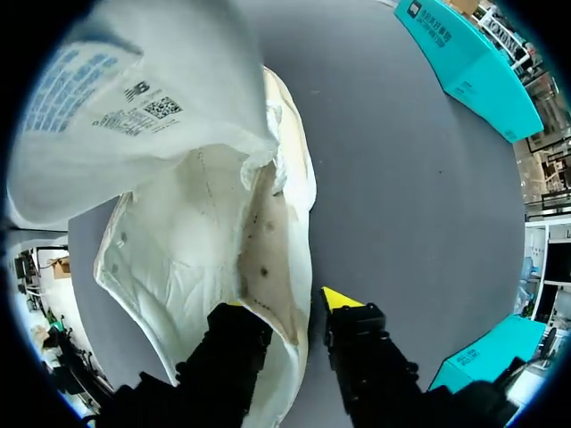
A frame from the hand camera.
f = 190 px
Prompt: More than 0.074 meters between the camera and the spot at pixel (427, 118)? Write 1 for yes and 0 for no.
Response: 1

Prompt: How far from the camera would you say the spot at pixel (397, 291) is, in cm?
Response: 15.9 centimeters or so.

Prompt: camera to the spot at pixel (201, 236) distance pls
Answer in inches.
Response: The depth is 5.7 inches.

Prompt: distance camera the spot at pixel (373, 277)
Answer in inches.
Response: Approximately 6.2 inches.

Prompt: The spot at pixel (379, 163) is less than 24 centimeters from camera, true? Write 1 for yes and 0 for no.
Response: 1

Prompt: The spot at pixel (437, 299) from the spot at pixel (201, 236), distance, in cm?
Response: Approximately 26.0 centimeters.

